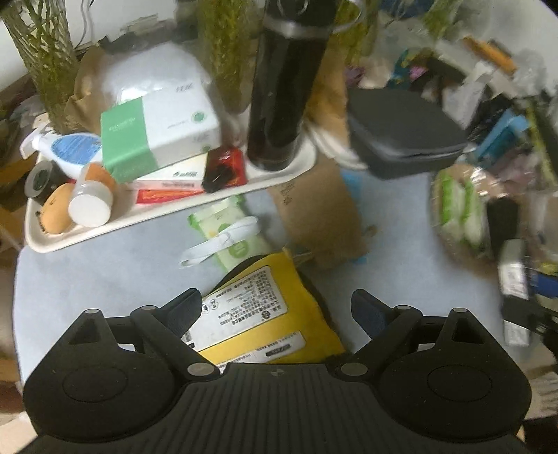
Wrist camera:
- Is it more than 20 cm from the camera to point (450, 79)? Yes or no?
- Yes.
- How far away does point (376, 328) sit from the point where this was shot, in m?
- 0.105 m or so.
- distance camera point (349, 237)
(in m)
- Around 0.279 m.
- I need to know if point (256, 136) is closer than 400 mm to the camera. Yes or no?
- Yes.
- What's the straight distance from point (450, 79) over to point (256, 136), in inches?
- Approximately 15.7 in.
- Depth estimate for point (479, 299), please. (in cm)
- 29.5 cm.
